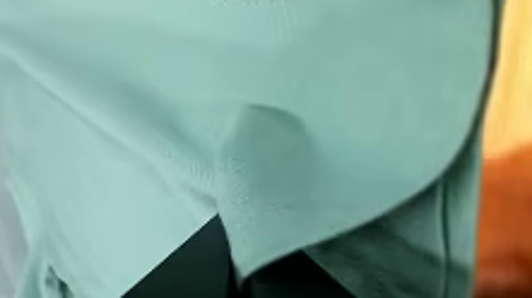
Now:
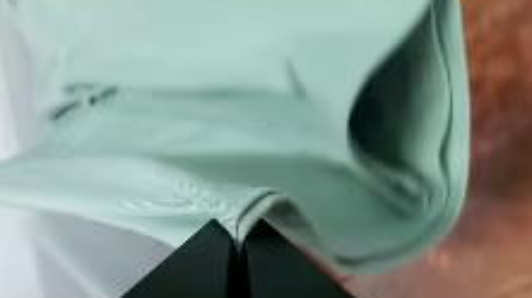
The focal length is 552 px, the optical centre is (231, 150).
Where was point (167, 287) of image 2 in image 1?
on the gripper
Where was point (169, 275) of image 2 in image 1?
on the gripper
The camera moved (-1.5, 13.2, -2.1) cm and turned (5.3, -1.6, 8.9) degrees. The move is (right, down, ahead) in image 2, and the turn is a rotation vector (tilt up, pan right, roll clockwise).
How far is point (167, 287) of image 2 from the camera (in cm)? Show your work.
Match in image 1: it moves with the camera, so can't triangulate
Depth by eye ≈ 13.5 cm
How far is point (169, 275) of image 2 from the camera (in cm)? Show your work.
Match in image 1: it moves with the camera, so can't triangulate
Depth by eye ≈ 14.0 cm
